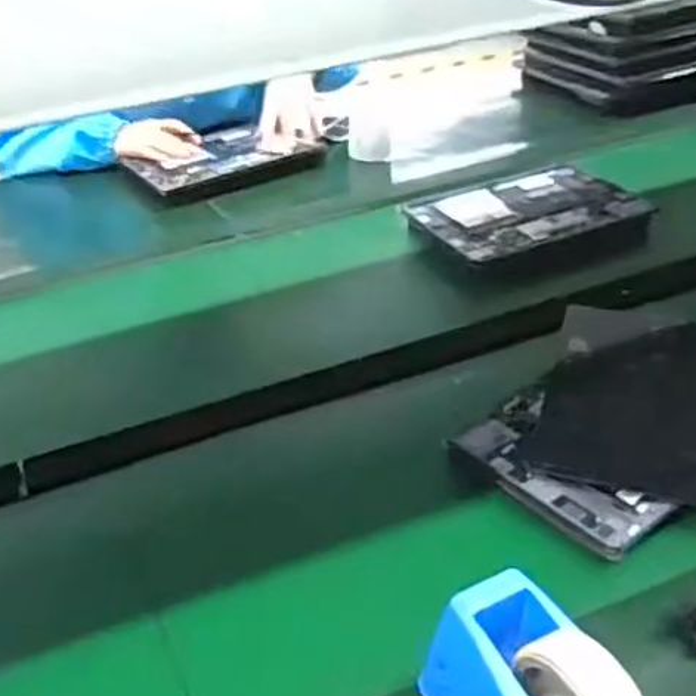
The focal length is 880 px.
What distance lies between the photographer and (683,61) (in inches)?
55.38

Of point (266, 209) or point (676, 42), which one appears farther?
point (676, 42)

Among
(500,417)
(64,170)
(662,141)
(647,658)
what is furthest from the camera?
(662,141)

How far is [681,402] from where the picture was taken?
0.758 metres

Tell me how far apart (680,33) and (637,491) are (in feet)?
3.135

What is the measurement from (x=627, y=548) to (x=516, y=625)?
0.156m

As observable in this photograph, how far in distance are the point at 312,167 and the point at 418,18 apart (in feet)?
3.123

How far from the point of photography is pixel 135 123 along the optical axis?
129.1cm

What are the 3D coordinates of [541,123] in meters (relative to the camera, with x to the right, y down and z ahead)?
(0.324, -0.378, 1.530)

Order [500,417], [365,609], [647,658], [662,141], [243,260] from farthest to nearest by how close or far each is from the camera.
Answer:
1. [662,141]
2. [243,260]
3. [500,417]
4. [365,609]
5. [647,658]

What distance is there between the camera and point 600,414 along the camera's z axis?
756 millimetres

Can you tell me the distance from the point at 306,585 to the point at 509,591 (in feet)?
0.628

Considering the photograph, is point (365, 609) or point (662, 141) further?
point (662, 141)

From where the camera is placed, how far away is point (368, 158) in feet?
4.173

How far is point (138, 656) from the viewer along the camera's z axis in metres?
0.599

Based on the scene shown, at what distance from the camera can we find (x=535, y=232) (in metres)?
1.051

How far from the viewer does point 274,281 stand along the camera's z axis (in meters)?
1.046

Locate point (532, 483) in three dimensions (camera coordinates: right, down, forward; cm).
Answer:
(14.3, 10.6, 69.6)

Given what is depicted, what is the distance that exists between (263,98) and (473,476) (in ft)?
2.633

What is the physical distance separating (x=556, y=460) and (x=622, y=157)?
870mm

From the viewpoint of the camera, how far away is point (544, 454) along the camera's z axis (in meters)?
0.722

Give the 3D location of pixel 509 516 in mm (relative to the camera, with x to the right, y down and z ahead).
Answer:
(122, 128, 680)

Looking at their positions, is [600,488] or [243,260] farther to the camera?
[243,260]
